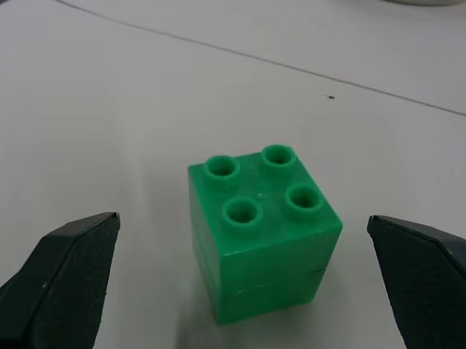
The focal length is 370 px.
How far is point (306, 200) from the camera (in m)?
0.102
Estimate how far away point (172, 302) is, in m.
0.118
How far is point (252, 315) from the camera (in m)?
0.116
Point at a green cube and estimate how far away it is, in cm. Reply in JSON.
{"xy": [265, 226], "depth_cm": 9.6}
